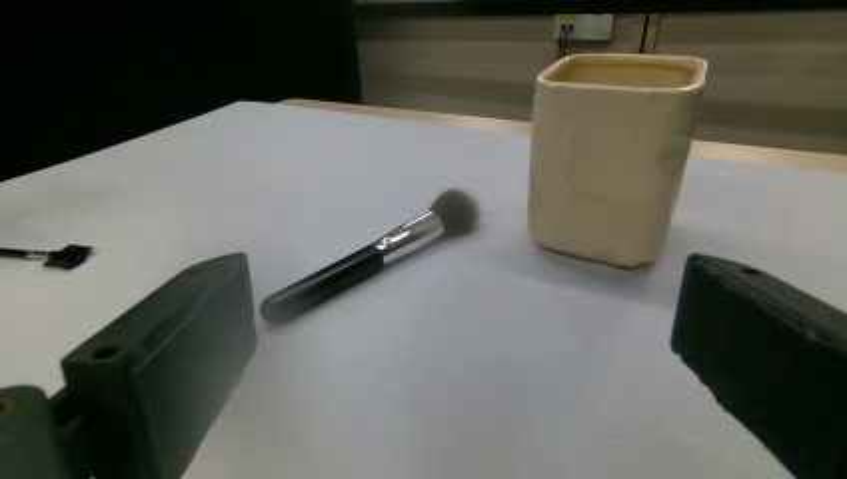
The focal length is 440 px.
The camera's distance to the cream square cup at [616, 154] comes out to 22.4 centimetres.
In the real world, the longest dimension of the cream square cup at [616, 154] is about 13.1 centimetres.
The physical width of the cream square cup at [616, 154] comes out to 7.9 centimetres.
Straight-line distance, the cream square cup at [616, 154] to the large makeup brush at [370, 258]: 15.2 centimetres.
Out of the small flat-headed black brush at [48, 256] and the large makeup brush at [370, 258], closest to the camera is the large makeup brush.
